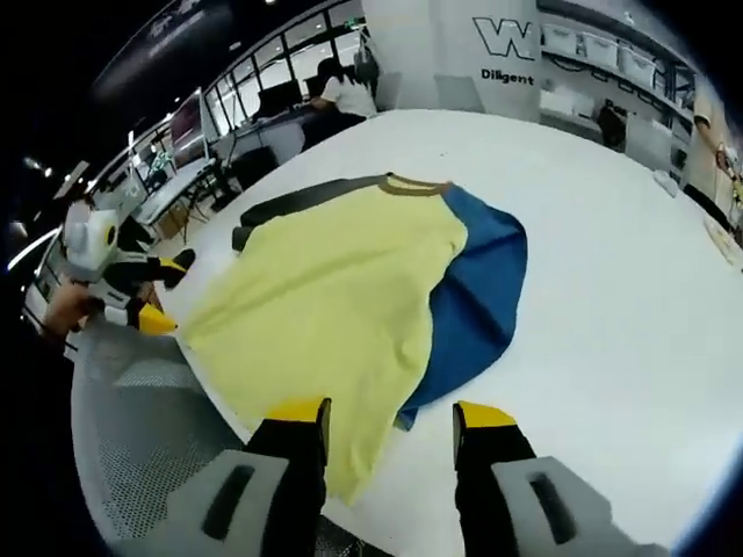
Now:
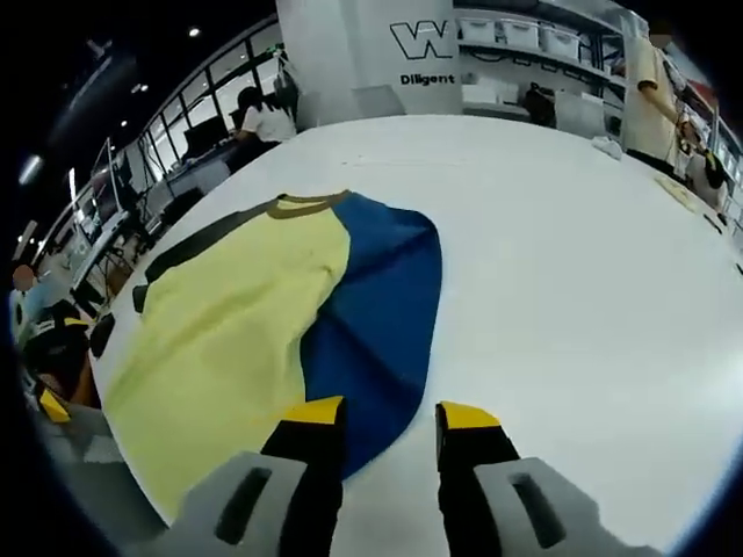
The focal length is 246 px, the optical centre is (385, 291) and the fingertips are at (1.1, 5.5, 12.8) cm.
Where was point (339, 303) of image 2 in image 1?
[446, 283]
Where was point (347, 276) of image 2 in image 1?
[455, 260]
